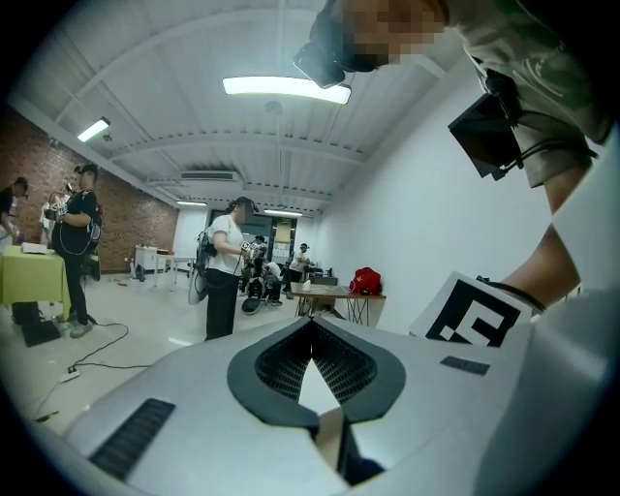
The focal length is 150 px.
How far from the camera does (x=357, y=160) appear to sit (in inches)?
87.28

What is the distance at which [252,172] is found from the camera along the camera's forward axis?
3.189 meters

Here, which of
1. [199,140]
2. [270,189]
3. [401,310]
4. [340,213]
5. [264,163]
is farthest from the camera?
[270,189]

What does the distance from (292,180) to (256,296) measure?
2840mm

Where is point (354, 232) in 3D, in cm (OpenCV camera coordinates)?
(81.1, -25.5, 249.9)

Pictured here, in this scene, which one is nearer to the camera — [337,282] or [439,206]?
[439,206]

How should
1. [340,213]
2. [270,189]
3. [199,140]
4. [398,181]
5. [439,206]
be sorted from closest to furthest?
1. [439,206]
2. [398,181]
3. [199,140]
4. [340,213]
5. [270,189]

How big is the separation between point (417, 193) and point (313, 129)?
1730mm

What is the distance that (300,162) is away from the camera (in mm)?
2720

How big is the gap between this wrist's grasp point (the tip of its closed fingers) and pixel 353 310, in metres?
2.289

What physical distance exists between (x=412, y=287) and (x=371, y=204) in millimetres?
1316

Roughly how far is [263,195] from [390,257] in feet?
12.899

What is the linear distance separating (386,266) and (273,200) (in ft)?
12.813

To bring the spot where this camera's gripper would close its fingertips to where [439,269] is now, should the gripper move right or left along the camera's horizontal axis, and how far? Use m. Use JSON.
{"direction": "right", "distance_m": 0.979}

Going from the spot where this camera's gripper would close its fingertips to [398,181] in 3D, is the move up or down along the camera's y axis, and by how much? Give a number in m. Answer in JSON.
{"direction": "up", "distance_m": 0.792}

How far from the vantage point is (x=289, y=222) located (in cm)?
463.6

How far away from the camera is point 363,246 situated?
6.901 ft

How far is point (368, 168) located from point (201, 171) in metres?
3.521

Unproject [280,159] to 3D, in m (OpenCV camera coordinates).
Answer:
(-0.529, -1.685, 2.561)

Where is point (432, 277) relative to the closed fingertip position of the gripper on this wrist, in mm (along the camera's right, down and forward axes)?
(965, 190, 820)

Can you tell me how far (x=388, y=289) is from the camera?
1.429 meters

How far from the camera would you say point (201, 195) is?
3.980 metres

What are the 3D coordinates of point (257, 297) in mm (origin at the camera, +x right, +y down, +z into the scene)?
(-1010, 1028, 2747)

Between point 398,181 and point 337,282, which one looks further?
point 337,282

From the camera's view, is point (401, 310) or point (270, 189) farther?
point (270, 189)

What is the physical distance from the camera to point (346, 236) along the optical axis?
2.838 m

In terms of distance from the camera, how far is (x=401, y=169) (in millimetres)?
1378
